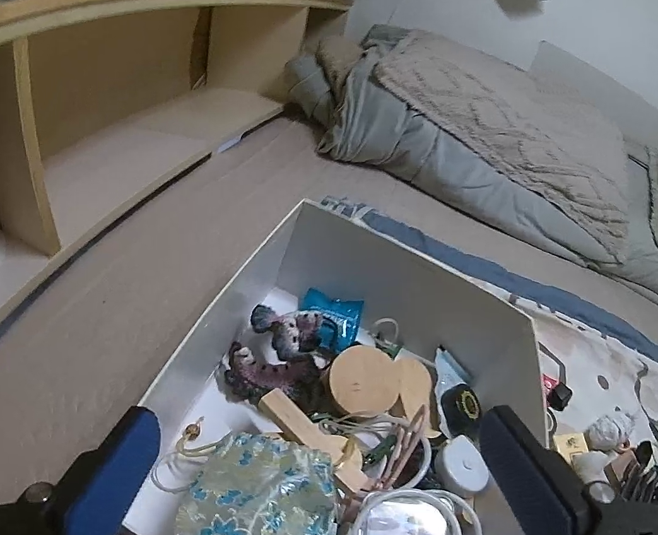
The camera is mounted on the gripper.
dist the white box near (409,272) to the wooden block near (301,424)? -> 17.9 centimeters or so.
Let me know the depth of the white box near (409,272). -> The depth is 36.6 centimeters.
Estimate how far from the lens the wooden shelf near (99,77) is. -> Roughly 55.8 centimeters from the viewpoint.
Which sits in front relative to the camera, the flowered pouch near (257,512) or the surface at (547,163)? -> The flowered pouch near (257,512) is in front.
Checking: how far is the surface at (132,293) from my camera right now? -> It's roughly 38.1 centimeters from the lens.
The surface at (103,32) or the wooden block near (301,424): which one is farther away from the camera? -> Looks like the surface at (103,32).
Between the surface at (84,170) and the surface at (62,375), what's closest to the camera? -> The surface at (62,375), it seems.
